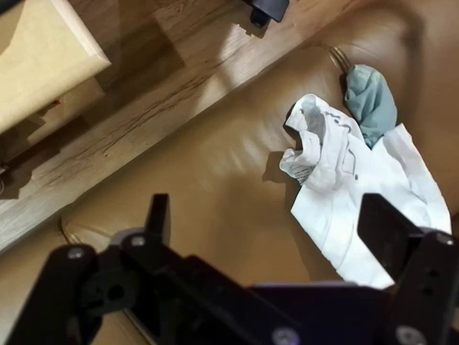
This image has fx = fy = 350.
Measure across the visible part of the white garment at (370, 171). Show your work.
Physical size: about 25.6 cm
Opposite edges: (301, 225), (411, 140)
Apparent size = sqrt((411 - 301)^2 + (225 - 140)^2) = 139 px
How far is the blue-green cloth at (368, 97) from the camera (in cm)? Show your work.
Physical size: about 13.6 cm
Opposite edges: (353, 67), (386, 131)
Apparent size = sqrt((386 - 353)^2 + (131 - 67)^2) = 72 px
Distance from the camera = focal length * physical size / apparent size = 350 * 13.6 / 72 = 66.1 cm
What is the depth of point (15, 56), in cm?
51.4
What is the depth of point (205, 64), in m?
1.061
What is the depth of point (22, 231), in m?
0.943
